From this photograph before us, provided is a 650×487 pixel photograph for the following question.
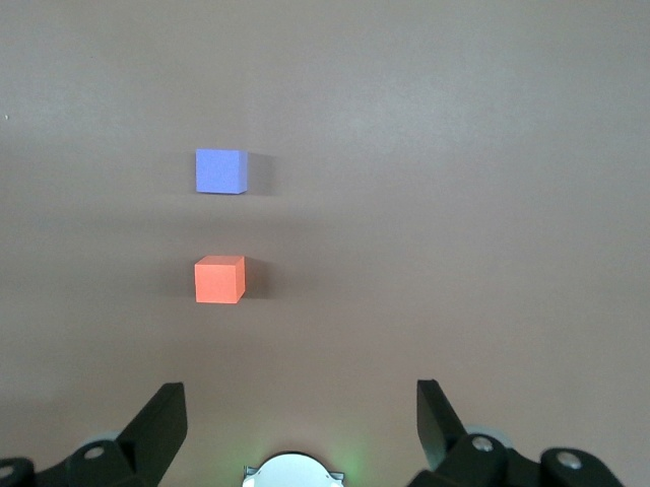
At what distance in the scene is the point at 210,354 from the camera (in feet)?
2.243

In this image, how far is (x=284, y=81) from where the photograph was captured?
0.581 meters

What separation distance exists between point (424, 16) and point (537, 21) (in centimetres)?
16.2

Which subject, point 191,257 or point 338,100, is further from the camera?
point 191,257

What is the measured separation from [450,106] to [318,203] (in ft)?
0.806

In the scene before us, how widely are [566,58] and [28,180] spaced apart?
843 mm

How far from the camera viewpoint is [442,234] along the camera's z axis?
62.5cm

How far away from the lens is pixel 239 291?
61.1cm

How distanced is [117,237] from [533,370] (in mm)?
738

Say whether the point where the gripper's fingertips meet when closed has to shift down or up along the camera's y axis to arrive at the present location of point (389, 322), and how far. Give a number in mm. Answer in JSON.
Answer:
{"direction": "down", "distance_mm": 70}

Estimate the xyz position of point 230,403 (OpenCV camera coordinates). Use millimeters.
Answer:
(-175, 285, 703)

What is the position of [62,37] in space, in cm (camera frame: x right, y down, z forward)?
(-39.2, -30.9, 57.7)

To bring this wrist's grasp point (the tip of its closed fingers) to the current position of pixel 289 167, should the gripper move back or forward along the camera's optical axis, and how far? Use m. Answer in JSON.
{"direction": "forward", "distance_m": 0.446}

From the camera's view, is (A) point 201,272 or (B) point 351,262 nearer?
(A) point 201,272

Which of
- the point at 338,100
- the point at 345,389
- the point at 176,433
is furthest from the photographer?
the point at 345,389

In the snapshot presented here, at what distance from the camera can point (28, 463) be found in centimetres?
9.9

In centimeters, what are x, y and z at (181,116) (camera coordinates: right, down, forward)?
(-22.3, -19.7, 59.7)

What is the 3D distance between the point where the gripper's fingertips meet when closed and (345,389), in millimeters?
563

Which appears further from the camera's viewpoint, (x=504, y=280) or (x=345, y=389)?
(x=345, y=389)

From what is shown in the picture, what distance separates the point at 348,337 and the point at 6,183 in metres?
0.611

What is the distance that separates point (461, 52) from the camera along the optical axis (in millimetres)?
566

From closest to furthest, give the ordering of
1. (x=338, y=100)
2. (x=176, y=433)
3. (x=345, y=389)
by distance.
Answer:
(x=176, y=433)
(x=338, y=100)
(x=345, y=389)

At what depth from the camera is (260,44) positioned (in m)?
0.571

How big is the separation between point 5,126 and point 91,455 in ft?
2.338

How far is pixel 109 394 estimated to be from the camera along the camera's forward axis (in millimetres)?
707

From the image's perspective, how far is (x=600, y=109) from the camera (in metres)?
0.577

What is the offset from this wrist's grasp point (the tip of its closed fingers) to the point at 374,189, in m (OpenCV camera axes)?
(0.083, -0.147, 0.449)
